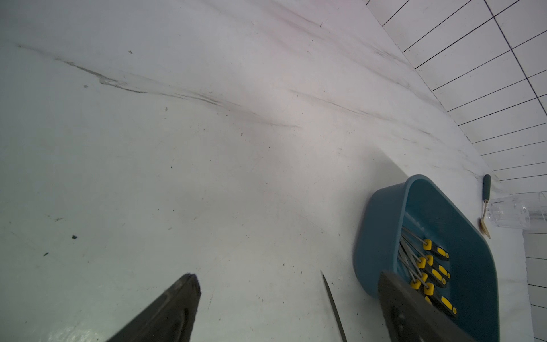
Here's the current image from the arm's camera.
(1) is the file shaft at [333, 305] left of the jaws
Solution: No.
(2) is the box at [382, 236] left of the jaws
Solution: No.
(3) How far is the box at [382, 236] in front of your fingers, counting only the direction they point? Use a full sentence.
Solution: The forward offset of the box at [382, 236] from the gripper's fingertips along the gripper's pointing direction is 0.106 metres.
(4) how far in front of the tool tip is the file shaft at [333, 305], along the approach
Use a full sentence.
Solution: The approach depth from the fingertips to the file shaft at [333, 305] is about 0.072 metres.
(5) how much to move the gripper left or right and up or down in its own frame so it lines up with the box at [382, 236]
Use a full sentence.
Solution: To center the box at [382, 236] on the tool axis, the gripper moves 0.118 metres right and 0.078 metres down.
